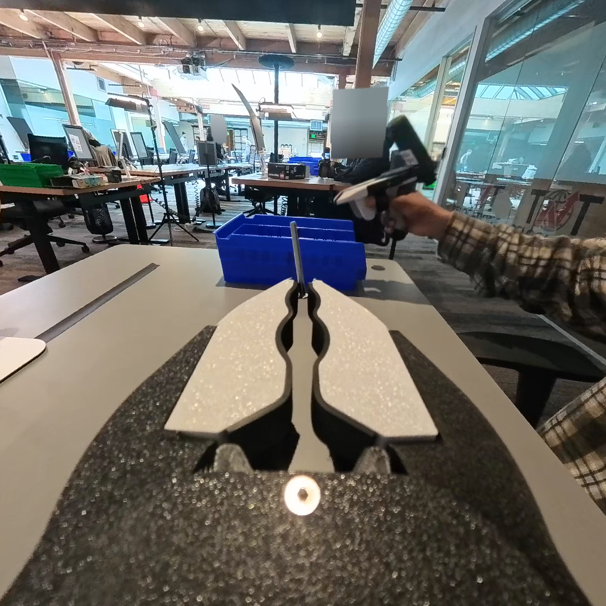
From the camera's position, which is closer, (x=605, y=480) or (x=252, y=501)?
(x=252, y=501)

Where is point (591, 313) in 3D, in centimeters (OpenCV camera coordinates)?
(41.3, 1.4, 39.5)

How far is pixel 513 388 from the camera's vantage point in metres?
1.32

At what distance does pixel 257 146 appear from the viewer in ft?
6.85

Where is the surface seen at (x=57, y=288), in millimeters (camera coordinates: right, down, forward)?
(-444, -27, 509)

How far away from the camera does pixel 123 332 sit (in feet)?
1.31

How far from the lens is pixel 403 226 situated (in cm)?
52.5

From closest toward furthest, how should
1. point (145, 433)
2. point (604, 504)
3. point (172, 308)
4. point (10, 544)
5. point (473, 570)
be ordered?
point (473, 570) → point (145, 433) → point (10, 544) → point (604, 504) → point (172, 308)

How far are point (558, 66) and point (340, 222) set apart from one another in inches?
114.30

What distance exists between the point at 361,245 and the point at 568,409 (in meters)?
0.36

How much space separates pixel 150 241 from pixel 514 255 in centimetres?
355.0

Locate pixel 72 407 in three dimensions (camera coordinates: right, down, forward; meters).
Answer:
(-0.230, 0.104, 0.280)

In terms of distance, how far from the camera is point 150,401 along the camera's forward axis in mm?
70

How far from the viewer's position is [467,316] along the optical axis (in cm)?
204.6

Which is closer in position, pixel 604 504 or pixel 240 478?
pixel 240 478

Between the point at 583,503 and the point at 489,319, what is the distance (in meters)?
2.12

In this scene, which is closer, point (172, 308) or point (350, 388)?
point (350, 388)

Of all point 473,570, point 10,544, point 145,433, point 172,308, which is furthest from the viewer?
point 172,308

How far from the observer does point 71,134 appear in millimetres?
2692

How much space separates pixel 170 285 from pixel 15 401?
0.972 ft

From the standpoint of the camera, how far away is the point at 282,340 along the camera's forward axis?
0.299 feet

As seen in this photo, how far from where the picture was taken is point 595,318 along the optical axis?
0.39 meters

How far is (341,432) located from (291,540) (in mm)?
28
